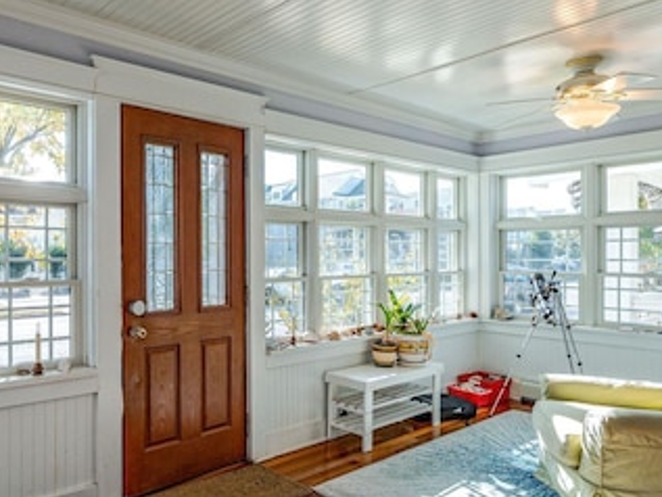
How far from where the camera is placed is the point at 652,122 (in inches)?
193

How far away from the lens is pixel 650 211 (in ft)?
16.4

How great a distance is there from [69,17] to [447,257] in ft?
13.0

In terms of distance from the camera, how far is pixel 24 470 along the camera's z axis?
2.79 meters

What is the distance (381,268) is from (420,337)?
2.32 feet

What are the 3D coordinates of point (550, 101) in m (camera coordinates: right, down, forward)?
(1.58, -1.04, 4.57)

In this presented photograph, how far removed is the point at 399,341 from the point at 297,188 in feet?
4.57

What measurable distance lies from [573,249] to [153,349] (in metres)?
3.85

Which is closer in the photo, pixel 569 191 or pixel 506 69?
pixel 506 69

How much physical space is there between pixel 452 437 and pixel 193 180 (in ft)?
8.44

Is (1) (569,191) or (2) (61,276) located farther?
(1) (569,191)

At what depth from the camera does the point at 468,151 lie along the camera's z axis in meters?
5.92

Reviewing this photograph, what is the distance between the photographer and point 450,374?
556 cm

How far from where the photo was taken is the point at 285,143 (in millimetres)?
4322

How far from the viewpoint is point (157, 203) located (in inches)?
137

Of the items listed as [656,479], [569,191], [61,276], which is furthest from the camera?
[569,191]

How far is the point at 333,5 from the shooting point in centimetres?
309

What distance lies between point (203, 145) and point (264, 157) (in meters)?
0.48

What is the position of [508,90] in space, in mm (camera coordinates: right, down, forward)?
(1281, -1126, 4579)

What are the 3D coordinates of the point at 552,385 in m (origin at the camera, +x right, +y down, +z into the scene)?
(1.29, 0.82, 3.51)

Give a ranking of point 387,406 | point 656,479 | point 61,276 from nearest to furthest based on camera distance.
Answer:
point 656,479 → point 61,276 → point 387,406

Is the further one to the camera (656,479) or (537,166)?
(537,166)

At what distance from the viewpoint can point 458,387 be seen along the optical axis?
5.13 metres
